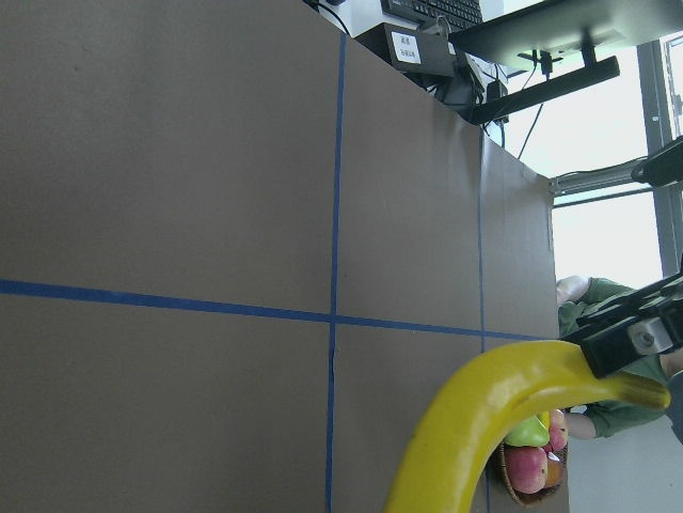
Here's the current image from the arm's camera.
Suppose a robot drags the apple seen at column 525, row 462 a little to the right. Relative to the image, is that away from the centre or toward the centre? Answer: Away from the centre.
Which way should the camera turn, left or right, for the banana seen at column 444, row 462 to still be visible after whatever is at the centre of the current view has left the frame? Answer: Right.
